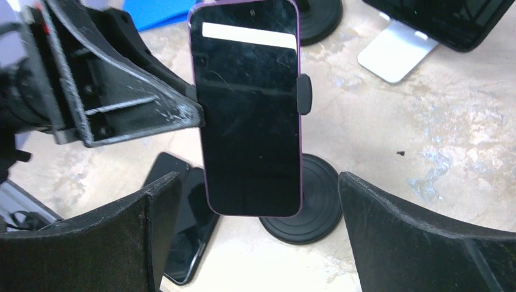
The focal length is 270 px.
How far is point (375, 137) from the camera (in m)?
0.324
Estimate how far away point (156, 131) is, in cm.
18.0
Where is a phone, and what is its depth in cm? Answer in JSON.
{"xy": [244, 38], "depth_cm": 16.4}
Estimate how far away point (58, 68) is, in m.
0.174
